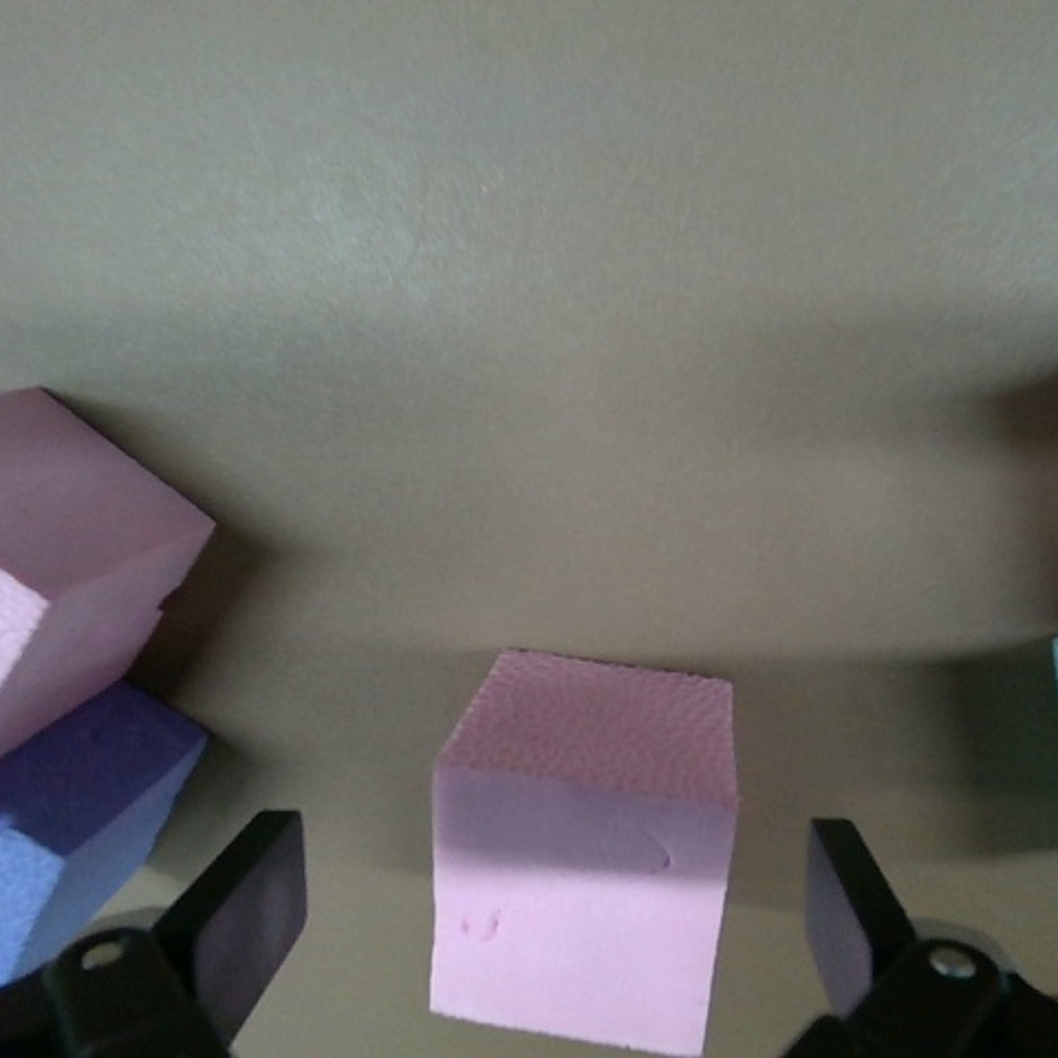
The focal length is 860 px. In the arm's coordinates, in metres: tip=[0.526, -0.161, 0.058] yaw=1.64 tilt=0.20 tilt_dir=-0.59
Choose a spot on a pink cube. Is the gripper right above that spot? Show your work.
Pink cube: pixel (587, 851)
Going straight down, the gripper lands at: (562, 842)
Gap right in the picture ≈ 0.005 m
Gap up in the picture ≈ -0.002 m
Picture right, in the arm's axes = (cos(yaw), sin(yaw)) = (cos(1.64), sin(1.64)) = (-0.069, 0.998)
Picture up, in the arm's axes = (-sin(yaw), cos(yaw)) = (-0.998, -0.069)
Move = gap right × picture right + gap up × picture up = 0.005 × (-0.069, 0.998) + (-0.002) × (-0.998, -0.069) = (0.002, 0.005) m
New position = tip + move = (0.526, -0.161) + (0.002, 0.005) = (0.528, -0.156) m
Distance to move = √(0.002² + 0.005²) = 0.005 m
Lined up (within 0.02 m)? 0.005 < 0.02, so yes
